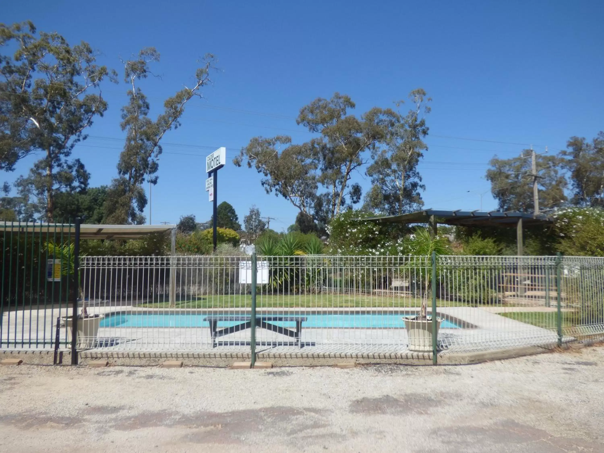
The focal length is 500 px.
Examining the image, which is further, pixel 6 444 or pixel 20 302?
pixel 20 302

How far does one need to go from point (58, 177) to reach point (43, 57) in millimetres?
7812

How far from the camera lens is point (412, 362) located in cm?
877

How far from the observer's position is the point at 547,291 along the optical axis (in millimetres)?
10023

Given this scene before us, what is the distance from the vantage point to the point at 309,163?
1492 inches

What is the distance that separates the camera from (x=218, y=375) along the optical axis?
26.5 feet

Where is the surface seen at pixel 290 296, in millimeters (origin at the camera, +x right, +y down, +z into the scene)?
(-240, 1416, 10172)

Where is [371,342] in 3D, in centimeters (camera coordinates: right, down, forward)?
(132, 221, 951)

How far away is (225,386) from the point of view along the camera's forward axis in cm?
744

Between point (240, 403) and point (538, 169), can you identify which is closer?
point (240, 403)

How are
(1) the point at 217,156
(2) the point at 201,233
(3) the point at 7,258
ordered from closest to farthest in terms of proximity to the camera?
1. (3) the point at 7,258
2. (1) the point at 217,156
3. (2) the point at 201,233

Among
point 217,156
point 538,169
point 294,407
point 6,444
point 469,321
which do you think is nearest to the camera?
point 6,444

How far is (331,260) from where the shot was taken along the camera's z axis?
9555 millimetres

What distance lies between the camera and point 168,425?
18.9 feet

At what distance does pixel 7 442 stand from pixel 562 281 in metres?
9.79

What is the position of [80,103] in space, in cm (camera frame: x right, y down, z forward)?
(-1501, -829, 3378)

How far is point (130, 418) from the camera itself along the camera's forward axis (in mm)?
5977

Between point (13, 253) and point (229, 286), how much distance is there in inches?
395

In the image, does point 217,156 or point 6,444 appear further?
point 217,156

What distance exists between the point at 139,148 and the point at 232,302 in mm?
26910

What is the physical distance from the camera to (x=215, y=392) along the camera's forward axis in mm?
7125

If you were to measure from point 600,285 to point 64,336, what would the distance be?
11.6 metres

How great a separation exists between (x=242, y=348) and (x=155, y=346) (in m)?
1.70
